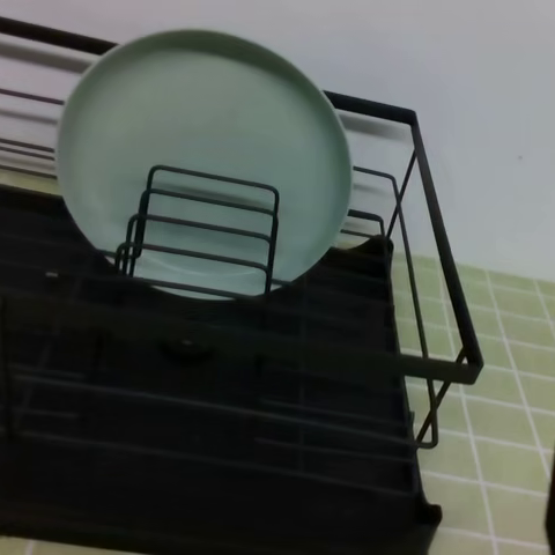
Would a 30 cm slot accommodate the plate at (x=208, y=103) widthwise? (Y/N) Y.
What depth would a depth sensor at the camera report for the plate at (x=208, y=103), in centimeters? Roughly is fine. 51 cm.
